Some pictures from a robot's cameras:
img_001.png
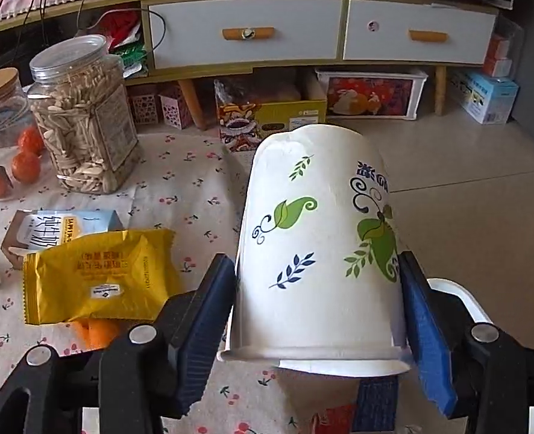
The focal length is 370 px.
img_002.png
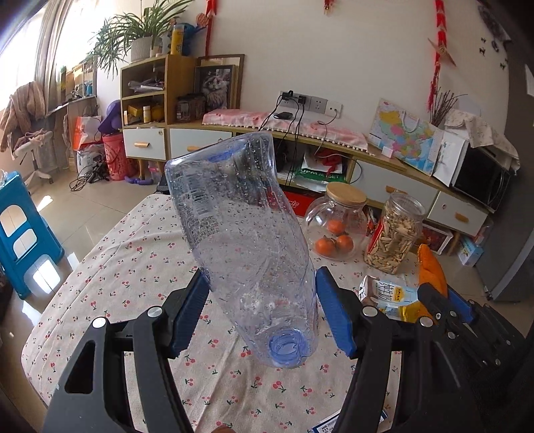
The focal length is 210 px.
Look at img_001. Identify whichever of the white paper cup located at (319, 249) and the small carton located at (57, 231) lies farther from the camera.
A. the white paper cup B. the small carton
B

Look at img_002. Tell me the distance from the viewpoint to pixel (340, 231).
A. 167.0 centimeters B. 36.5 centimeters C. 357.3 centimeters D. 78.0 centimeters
B

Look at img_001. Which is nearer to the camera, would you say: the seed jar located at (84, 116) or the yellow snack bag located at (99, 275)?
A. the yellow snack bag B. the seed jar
A

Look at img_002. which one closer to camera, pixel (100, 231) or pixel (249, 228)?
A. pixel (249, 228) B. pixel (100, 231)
A

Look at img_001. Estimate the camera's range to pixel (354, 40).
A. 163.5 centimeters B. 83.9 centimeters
B

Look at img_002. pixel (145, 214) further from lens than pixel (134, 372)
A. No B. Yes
B

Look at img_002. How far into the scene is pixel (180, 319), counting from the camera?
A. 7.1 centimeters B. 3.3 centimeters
A

